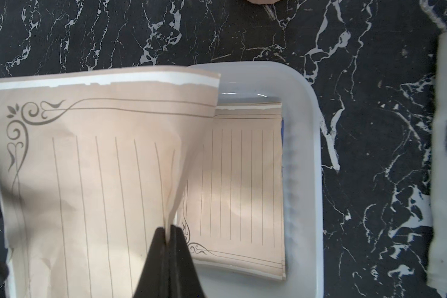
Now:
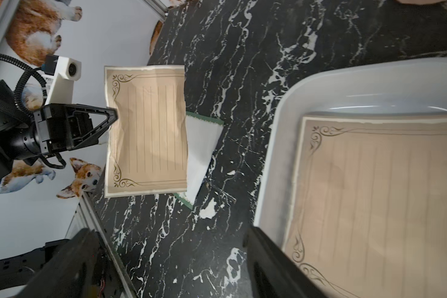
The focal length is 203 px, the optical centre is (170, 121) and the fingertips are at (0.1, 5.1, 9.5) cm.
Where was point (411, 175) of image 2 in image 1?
[252, 150]
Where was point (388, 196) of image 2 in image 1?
[240, 169]
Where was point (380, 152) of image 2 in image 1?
[234, 134]
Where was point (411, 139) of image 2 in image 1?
[251, 122]
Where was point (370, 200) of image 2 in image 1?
[230, 175]
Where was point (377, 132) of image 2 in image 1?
[231, 117]
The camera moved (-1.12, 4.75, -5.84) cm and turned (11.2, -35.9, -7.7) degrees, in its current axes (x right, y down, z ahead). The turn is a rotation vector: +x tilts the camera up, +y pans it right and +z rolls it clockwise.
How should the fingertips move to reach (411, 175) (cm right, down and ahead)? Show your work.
Same point in image 1: (252, 150)
Lens distortion: small
Corrected for the turn = (252, 150) rotated by (-11.2, 35.9, 7.7) degrees = (500, 269)
Shift in y = 269 − 175 = 94 px
Pixels from centre = 269 − 121 = 148 px
Depth = (focal length × move down − pixels from centre × move ahead) ÷ shift = (203 × 4.75 − 148 × (-5.84)) ÷ 94 = (964.25 − (-864.32)) ÷ 94 = 1828.57 ÷ 94 = 19.5 cm
Right of the camera ≈ 23.2 cm
Down from the camera ≈ 4.8 cm
From the fingertips = (right, down, depth) − fingertips = (23.2, 4.8, 19.5) − (0.1, 5.1, 9.5) = (23.1, -0.3, 10.0) cm
Between the fingers? no
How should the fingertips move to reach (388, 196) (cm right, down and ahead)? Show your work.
Same point in image 1: (240, 169)
Lens distortion: small
Corrected for the turn = (240, 169) rotated by (-11.2, 35.9, 7.7) degrees = (463, 295)
Shift in y = 295 − 196 = 99 px
Pixels from centre = 295 − 121 = 174 px
Depth = (focal length × move down − pixels from centre × move ahead) ÷ shift = (203 × 4.75 − 174 × (-5.84)) ÷ 99 = (964.25 − (-1016.16)) ÷ 99 = 1980.41 ÷ 99 = 20.0 cm
Right of the camera ≈ 21.5 cm
Down from the camera ≈ 6.9 cm
From the fingertips = (right, down, depth) − fingertips = (21.5, 6.9, 20.0) − (0.1, 5.1, 9.5) = (21.4, 1.8, 10.5) cm
Between the fingers? no
